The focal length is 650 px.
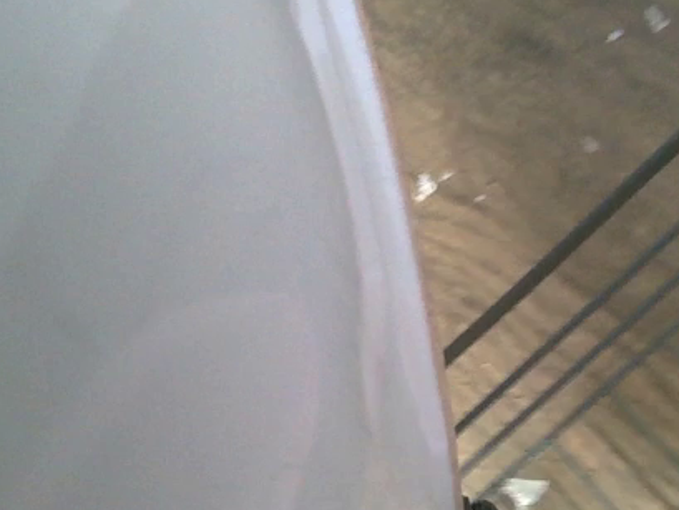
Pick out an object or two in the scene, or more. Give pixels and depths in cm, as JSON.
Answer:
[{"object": "rack", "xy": [648, 323], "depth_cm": 26.9}]

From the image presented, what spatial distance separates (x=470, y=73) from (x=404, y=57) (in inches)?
1.85

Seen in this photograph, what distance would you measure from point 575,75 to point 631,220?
85 millimetres

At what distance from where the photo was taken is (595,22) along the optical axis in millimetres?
330

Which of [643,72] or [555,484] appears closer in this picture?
[555,484]

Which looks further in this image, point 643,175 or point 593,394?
point 643,175

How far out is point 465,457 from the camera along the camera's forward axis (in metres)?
0.29

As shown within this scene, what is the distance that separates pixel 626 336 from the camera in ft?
0.89

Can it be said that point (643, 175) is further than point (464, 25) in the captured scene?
No

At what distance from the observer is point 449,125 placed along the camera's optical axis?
356 millimetres

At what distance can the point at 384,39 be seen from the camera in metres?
0.40

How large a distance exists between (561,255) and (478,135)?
0.08 metres

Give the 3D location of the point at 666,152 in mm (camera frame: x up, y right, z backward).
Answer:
(47, 149, -286)

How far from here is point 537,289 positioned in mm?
299

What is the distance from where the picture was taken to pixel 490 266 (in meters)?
0.32

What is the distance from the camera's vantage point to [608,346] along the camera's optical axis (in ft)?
0.90

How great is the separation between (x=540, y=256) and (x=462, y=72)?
121 millimetres

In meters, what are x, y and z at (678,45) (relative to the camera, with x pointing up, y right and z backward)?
(0.100, 0.162, -0.304)
